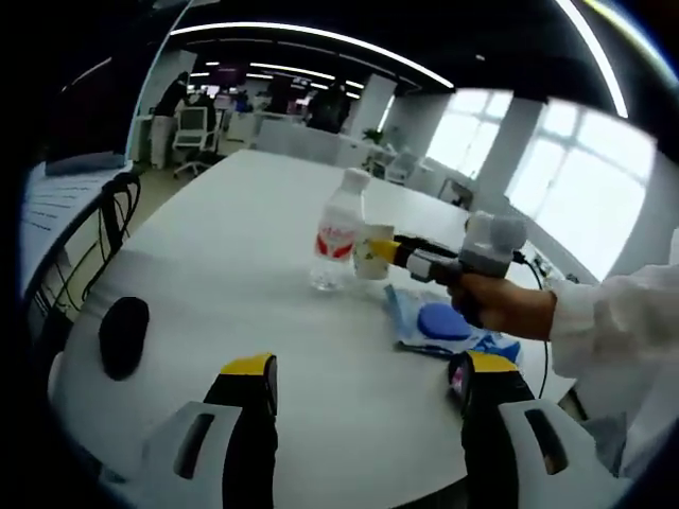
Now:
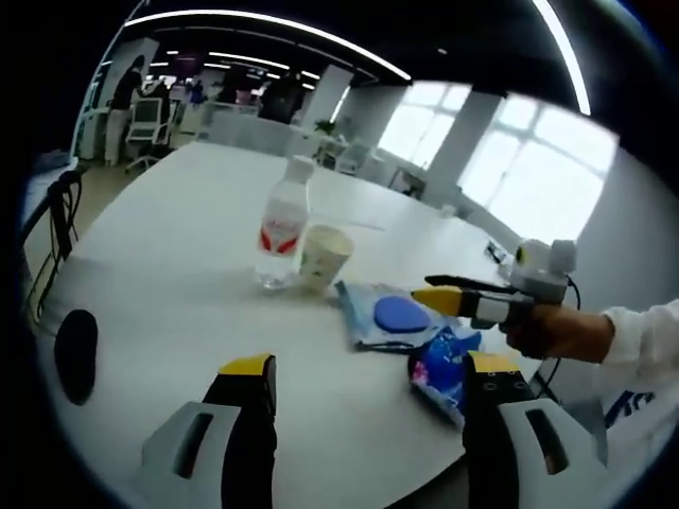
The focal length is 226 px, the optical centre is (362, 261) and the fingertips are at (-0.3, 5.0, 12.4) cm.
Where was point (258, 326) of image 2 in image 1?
[309, 324]
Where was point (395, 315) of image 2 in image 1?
[437, 321]
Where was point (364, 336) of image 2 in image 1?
[405, 338]
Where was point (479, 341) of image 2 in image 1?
[517, 351]
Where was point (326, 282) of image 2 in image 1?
[377, 287]
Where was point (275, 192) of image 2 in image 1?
[331, 201]
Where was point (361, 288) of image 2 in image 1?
[408, 294]
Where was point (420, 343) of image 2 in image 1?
[460, 350]
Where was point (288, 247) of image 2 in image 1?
[343, 253]
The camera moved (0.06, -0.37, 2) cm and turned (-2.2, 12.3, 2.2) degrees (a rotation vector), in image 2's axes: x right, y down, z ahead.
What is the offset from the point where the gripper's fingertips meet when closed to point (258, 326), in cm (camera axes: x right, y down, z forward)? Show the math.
In image 1: (309, 324)
Lens distortion: too large to triangulate
Estimated depth ≈ 23.7 cm
Right of the camera ≈ -12.2 cm
Down from the camera ≈ 7.6 cm
Offset = (right, down, depth) − fingertips = (-12.2, 7.6, 23.7) − (-0.3, 5.0, 12.4) = (-11.9, 2.6, 11.3) cm
Between the fingers? no
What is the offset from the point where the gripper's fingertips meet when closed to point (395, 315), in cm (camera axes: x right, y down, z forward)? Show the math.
In image 1: (437, 321)
Lens distortion: small
With the camera's turn undone = (437, 321) rotated by (2.2, -12.3, -2.2) degrees = (387, 307)
Shift in x = 387 − 395 = -8 px, too small to triangulate
Estimated depth ≈ 34.2 cm
Right of the camera ≈ 5.2 cm
Down from the camera ≈ 8.5 cm
Offset = (right, down, depth) − fingertips = (5.2, 8.5, 34.2) − (-0.3, 5.0, 12.4) = (5.5, 3.5, 21.8) cm
Between the fingers? no
